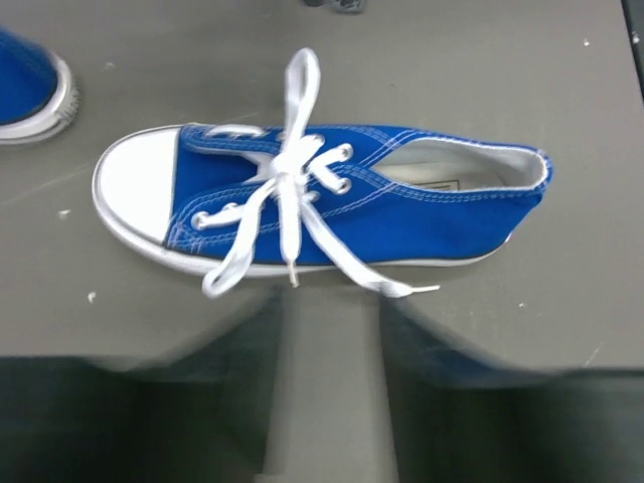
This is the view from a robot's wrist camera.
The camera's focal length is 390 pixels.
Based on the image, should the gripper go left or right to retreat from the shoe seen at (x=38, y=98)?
Right.
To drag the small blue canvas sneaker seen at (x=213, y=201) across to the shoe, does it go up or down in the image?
Up.
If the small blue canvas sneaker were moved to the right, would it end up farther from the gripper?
No.
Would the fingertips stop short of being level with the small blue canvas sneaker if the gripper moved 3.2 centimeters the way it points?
Yes.
